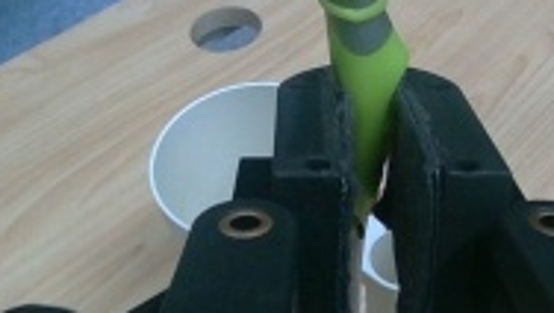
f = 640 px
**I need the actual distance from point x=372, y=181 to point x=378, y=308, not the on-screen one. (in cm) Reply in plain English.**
That's roughly 11.7 cm.

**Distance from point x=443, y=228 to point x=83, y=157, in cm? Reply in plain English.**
Around 32.2 cm, point to point.

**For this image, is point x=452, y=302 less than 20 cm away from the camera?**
Yes

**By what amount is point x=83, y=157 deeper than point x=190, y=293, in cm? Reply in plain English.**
30.9 cm, approximately.

